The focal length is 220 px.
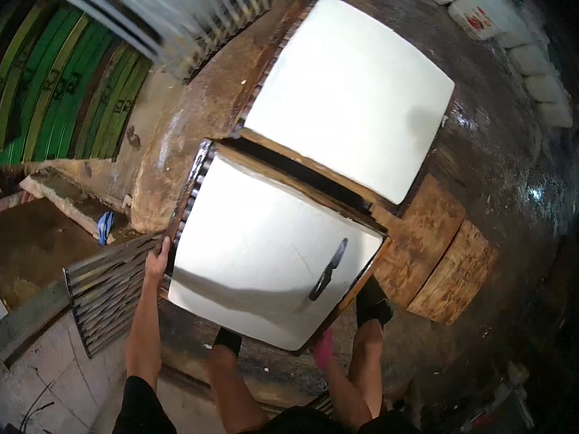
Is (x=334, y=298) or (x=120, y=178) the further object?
(x=120, y=178)

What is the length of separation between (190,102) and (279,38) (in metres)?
0.42

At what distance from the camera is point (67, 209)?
608 mm

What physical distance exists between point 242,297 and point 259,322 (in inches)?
4.04

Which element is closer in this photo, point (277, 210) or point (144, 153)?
point (277, 210)

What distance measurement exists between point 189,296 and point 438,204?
3.522 ft

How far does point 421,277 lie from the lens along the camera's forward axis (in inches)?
38.14

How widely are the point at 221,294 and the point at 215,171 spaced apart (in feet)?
1.10

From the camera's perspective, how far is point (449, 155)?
81.8 cm

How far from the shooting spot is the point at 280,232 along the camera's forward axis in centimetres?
53.5

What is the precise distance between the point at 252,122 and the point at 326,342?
2.214 ft

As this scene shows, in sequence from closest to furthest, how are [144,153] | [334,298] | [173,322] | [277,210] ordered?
[277,210] → [334,298] → [144,153] → [173,322]

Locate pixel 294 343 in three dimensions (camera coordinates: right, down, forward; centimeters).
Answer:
(2.1, 40.9, 63.8)

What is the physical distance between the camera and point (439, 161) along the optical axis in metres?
0.83

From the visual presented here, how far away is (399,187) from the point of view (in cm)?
56.1

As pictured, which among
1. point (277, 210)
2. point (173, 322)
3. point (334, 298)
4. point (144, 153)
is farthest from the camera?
point (173, 322)

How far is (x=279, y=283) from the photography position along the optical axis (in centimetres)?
57.1

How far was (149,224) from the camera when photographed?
0.81 m

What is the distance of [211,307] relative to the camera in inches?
23.03

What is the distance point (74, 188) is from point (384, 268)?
1.63 metres

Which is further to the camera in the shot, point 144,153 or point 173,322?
point 173,322

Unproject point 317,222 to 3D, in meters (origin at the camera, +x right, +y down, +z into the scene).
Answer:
(0.066, 0.014, 0.531)

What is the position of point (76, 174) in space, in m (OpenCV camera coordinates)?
(-1.144, -0.240, 0.770)
